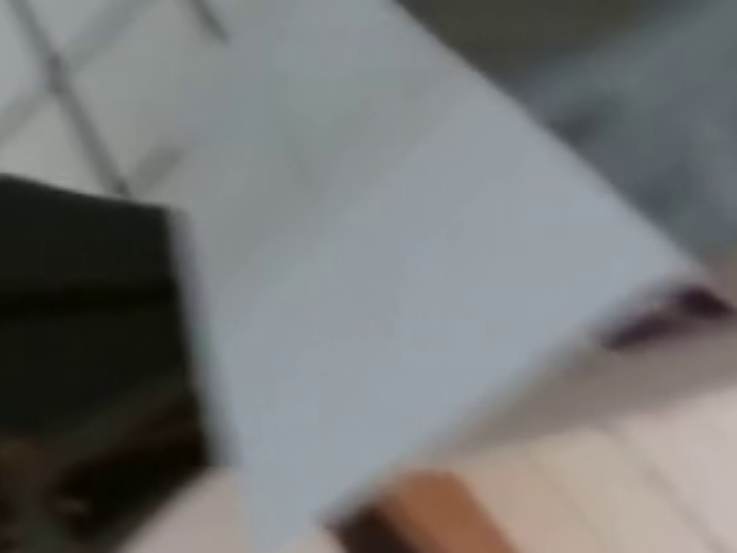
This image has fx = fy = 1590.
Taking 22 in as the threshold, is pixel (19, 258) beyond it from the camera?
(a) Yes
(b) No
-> b
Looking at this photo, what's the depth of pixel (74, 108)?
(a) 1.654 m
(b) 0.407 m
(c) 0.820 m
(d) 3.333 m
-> b
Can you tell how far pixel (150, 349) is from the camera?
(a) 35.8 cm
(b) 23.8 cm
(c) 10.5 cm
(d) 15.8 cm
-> b
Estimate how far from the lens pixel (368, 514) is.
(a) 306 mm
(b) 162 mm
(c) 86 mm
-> a
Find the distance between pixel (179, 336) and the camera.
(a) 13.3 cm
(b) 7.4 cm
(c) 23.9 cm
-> c
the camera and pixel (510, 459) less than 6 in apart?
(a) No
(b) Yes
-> a
